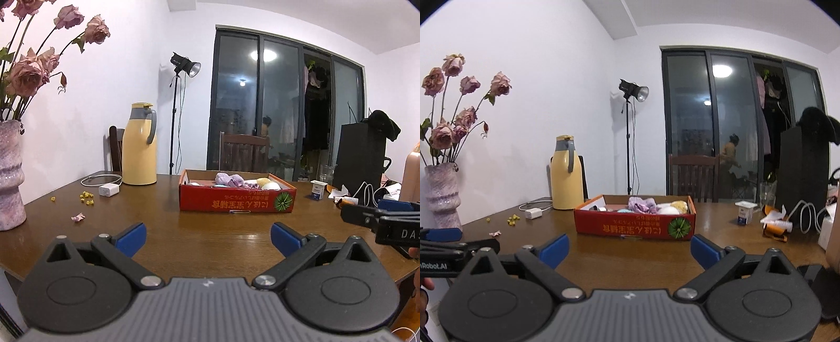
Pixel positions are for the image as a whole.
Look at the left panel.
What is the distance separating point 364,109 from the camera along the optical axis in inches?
84.53

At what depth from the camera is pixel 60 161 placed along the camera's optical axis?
58.4cm

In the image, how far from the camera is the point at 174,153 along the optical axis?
2.146 m

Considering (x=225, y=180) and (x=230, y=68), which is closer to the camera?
(x=225, y=180)

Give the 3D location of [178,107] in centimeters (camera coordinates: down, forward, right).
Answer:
(-75.4, 206.5, -34.6)

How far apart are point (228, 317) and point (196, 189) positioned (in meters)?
0.451

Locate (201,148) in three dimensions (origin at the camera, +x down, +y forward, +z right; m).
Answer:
(-0.309, 2.198, -0.089)

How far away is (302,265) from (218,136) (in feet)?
7.552

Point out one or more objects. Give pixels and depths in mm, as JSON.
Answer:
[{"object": "worktop", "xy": [210, 244], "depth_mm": 356}]

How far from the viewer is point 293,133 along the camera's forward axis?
2.330 metres

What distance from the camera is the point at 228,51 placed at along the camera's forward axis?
209.0cm

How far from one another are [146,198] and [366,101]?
3.214 metres

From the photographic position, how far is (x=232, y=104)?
88.37 inches

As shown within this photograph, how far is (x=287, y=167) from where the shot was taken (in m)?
2.438

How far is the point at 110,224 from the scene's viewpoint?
390 millimetres

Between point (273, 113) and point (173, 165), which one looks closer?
point (173, 165)

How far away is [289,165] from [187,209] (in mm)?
2230

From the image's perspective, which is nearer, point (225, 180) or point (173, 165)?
point (225, 180)
